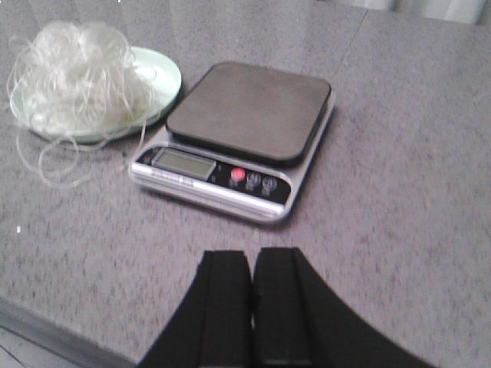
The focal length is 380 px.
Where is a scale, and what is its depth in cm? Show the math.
Position in the image: (232, 151)
Opposite edges: (171, 113), (312, 158)
Size in the image = √((312 − 171)² + (158 − 113)²) = 148 px
Real size ≈ 14.2 cm
Distance = focal length × real size ÷ size in the image = 380 × 14.2 ÷ 148 = 36.5 cm
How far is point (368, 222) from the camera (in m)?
0.320
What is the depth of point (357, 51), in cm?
53.7
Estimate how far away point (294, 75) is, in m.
0.417
